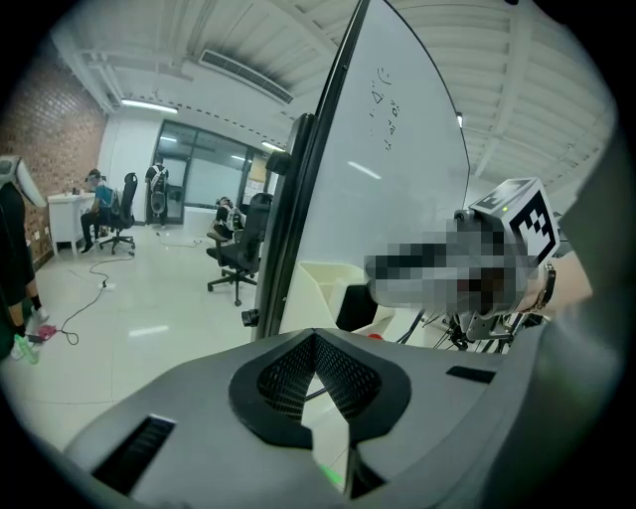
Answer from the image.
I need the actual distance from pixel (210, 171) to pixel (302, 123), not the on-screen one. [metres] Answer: 4.494 metres
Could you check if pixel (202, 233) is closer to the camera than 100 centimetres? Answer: No
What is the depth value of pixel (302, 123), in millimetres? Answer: 125 millimetres
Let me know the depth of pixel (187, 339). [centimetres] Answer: 82.1 centimetres
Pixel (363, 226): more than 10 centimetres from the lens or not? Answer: Yes
